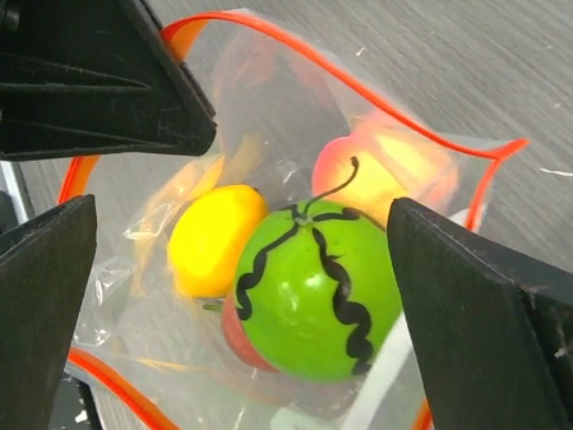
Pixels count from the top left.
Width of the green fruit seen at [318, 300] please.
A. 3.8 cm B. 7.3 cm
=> B
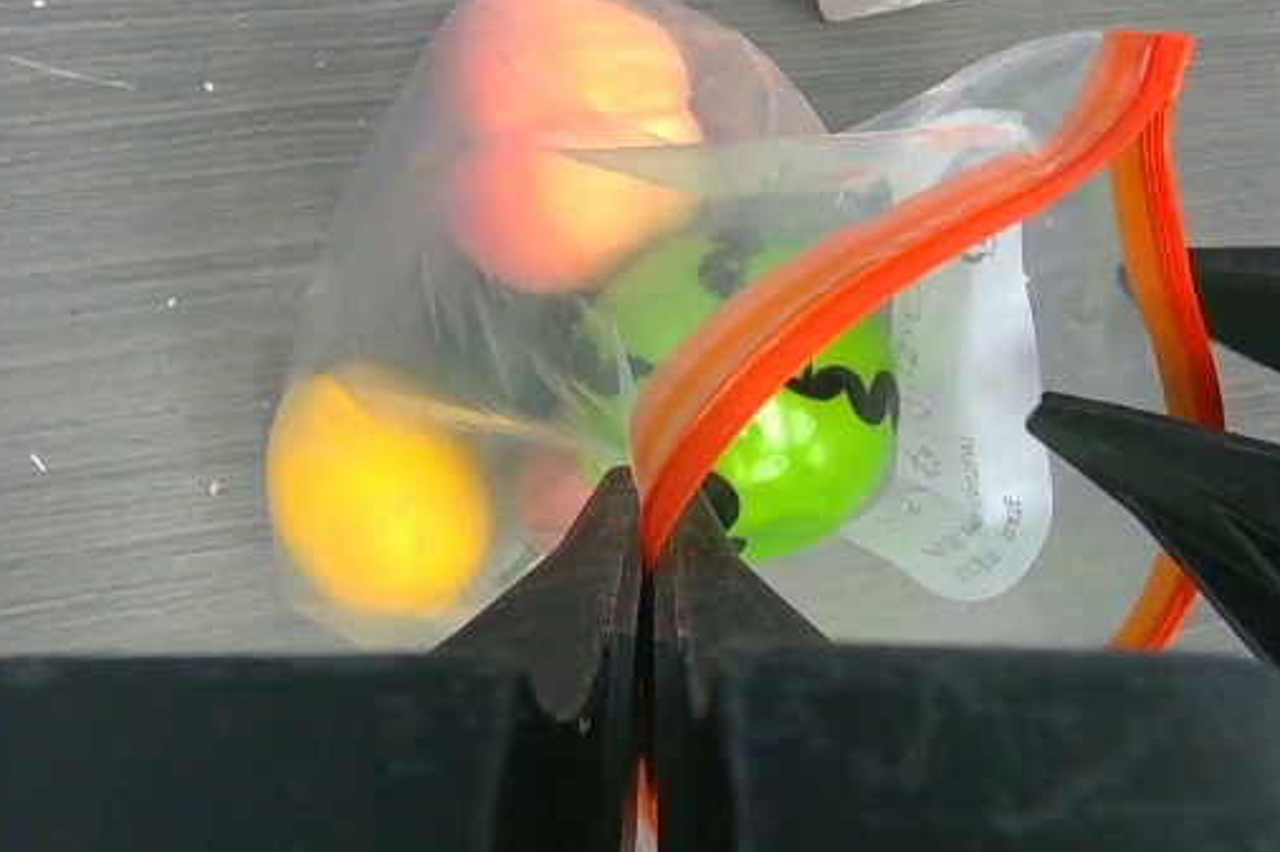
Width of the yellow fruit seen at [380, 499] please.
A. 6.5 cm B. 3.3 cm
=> A
